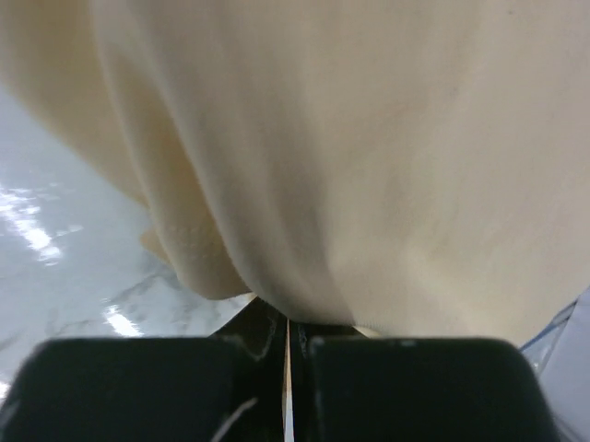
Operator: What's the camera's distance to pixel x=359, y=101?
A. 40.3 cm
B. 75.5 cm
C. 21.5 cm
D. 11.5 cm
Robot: D. 11.5 cm
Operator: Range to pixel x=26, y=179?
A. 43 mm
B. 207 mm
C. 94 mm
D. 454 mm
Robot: C. 94 mm
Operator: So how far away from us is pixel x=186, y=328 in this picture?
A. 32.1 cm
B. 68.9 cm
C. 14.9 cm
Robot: C. 14.9 cm
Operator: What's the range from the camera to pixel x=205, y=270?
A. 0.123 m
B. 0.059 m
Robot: A. 0.123 m
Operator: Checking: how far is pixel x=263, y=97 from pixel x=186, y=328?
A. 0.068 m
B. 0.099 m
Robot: B. 0.099 m
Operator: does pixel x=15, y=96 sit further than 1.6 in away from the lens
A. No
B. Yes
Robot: B. Yes
